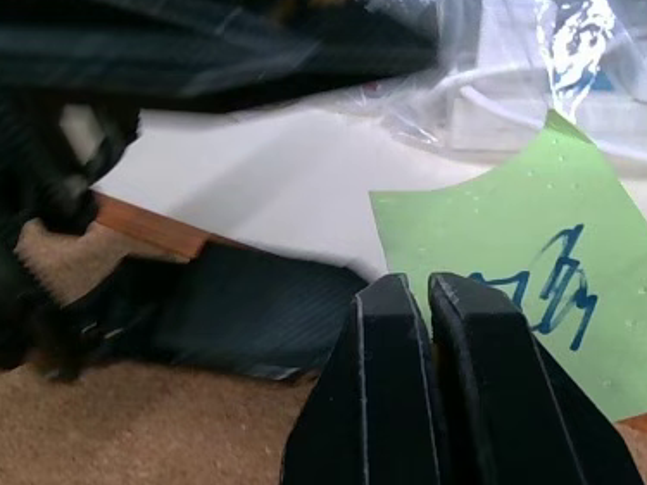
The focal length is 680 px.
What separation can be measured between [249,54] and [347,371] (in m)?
0.049

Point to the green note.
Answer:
[559, 266]

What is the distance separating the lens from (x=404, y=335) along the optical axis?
0.076m

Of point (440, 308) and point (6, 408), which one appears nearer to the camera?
point (440, 308)

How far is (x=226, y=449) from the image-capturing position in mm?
202

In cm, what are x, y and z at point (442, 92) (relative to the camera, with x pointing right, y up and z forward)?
(6.7, 8.5, 38.5)

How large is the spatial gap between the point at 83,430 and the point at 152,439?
0.023 m

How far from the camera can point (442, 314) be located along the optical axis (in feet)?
0.268

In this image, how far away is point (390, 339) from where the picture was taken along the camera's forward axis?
0.075 m

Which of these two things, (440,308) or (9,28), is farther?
(9,28)

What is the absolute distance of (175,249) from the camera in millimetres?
294

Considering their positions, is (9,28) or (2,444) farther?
(2,444)

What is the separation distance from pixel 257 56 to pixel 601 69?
307mm

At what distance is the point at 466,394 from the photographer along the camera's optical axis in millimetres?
68

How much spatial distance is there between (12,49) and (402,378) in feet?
0.256

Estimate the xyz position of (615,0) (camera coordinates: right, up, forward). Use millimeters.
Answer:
(149, 123, 348)

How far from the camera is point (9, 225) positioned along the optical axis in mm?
126

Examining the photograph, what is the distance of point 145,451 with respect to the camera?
7.95 inches
